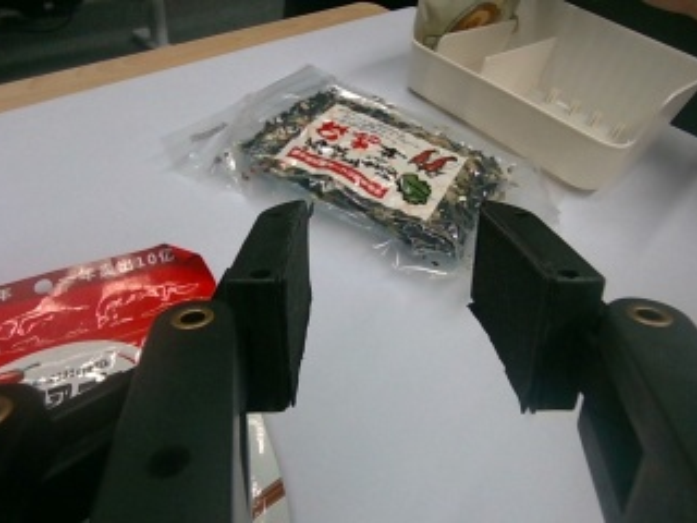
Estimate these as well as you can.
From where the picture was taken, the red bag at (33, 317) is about 9.0 in away.
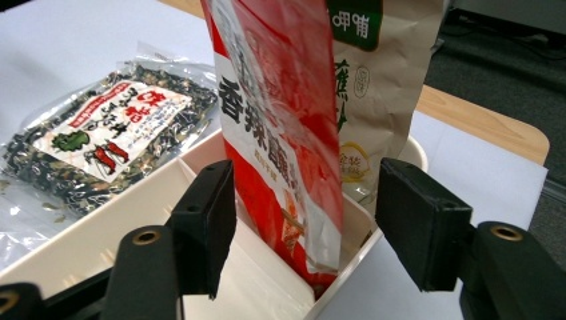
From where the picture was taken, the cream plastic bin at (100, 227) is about 7.5 in away.
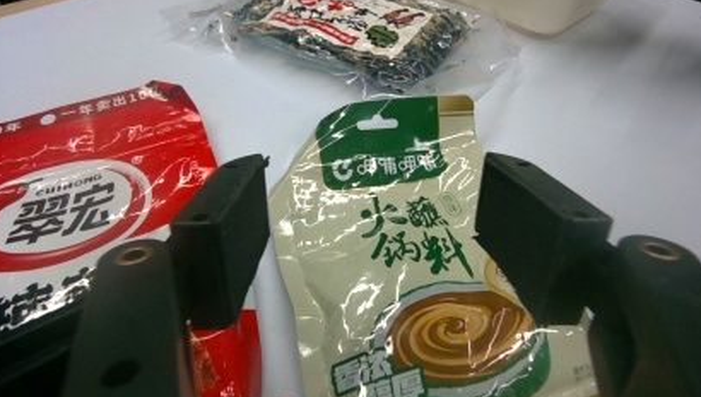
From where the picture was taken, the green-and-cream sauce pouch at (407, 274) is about 6.5 in away.
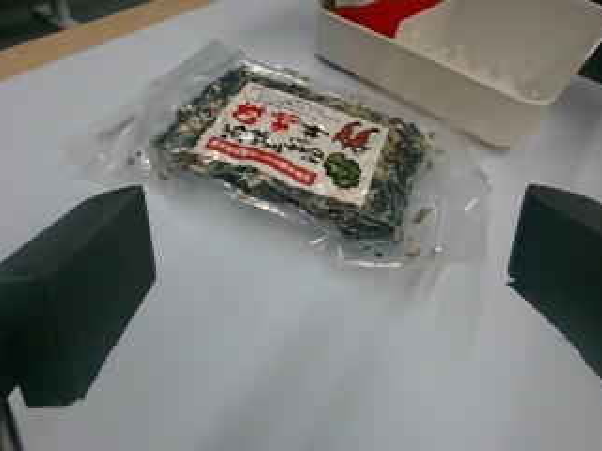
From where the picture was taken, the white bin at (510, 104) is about 12.2 in away.
